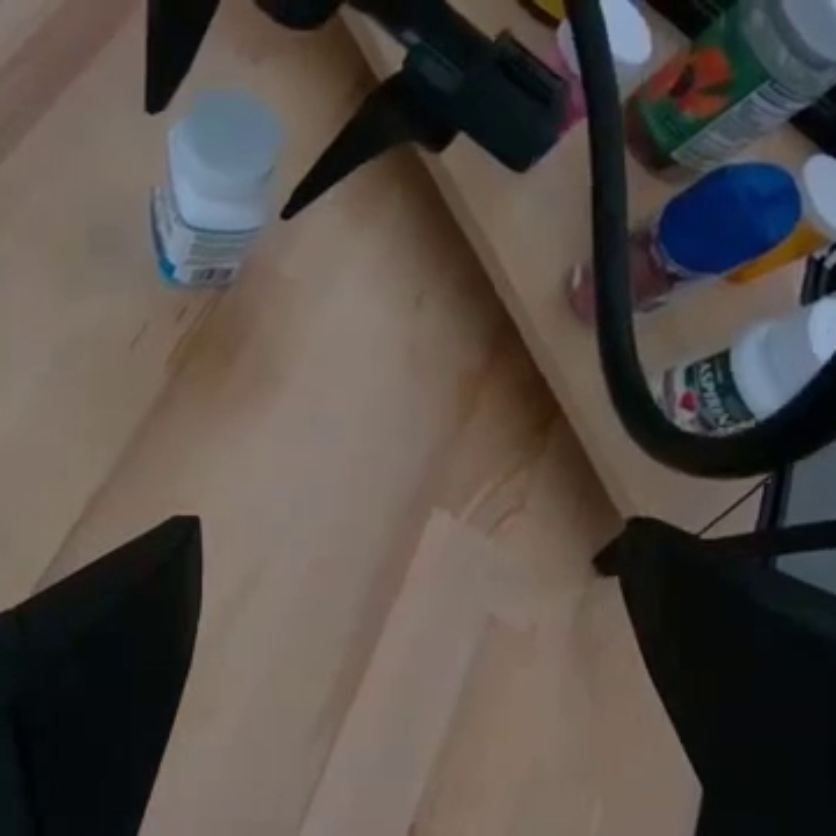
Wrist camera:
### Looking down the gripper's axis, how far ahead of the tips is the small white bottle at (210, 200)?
20.5 cm.

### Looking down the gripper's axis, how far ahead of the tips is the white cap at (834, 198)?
29.5 cm.

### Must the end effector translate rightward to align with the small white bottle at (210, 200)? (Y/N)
N.

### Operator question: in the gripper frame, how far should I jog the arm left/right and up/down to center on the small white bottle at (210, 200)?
6.5 cm left; 3.8 cm up.

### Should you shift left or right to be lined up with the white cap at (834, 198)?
Right.

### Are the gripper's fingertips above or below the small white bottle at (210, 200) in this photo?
Below.

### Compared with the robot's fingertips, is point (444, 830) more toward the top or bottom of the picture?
Bottom.

